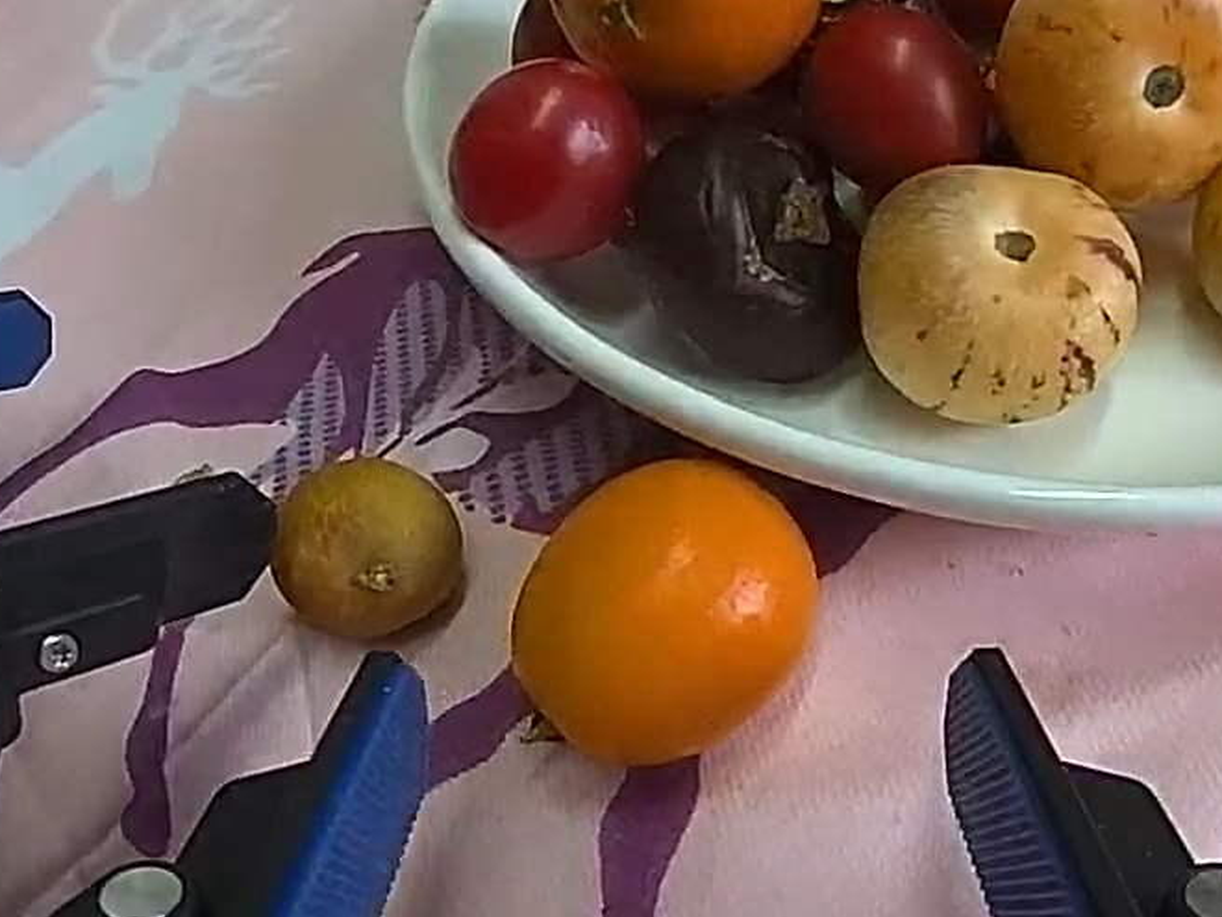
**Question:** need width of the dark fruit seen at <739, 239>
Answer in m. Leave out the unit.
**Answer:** 0.031

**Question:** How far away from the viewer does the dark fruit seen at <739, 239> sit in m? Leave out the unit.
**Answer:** 0.165

